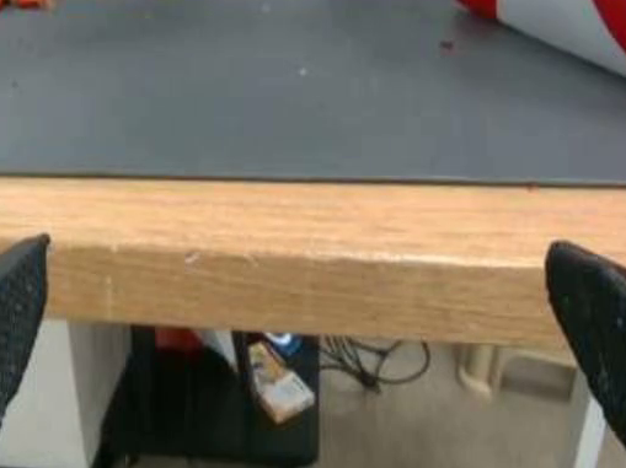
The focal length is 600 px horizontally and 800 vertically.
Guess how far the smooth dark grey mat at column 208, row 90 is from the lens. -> 0.291 m
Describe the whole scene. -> A table with a grey top and a light wooden edge fills the upper part of the view, with a red and white item partly visible on it. Below the edge, the floor shows some dark cables, a black object and a few colourful items. Dark gripper fingers come in from the left and right sides.
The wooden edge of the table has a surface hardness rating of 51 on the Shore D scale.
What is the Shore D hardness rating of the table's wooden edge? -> 51 Shore D
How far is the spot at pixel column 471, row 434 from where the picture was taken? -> 1.375 m
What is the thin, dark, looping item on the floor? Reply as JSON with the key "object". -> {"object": "cable"}
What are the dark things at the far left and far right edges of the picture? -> They are the fingers of the gripper.
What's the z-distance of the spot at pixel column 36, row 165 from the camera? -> 0.210 m
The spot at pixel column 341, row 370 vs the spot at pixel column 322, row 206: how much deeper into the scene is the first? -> 1.321 m
